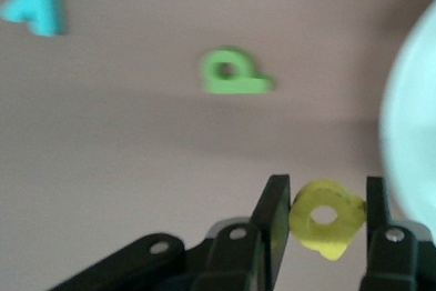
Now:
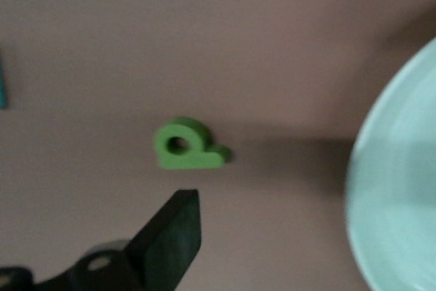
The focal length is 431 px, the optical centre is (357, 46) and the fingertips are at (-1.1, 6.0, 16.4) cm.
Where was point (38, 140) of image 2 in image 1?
[95, 64]
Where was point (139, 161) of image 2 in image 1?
[189, 86]
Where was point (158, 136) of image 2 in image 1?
[207, 62]
